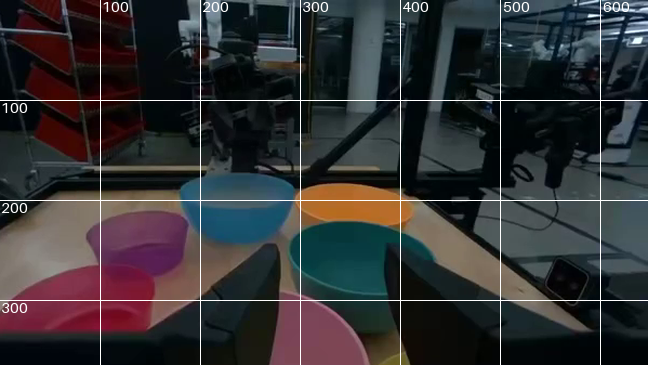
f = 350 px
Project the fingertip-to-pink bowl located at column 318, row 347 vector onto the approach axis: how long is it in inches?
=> 4.6 inches
